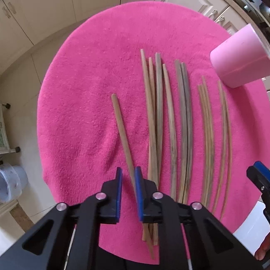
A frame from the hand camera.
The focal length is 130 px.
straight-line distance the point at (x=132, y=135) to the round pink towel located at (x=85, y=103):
6.1 centimeters
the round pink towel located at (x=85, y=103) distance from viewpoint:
12.5 centimeters
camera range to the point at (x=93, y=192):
12.3 centimeters
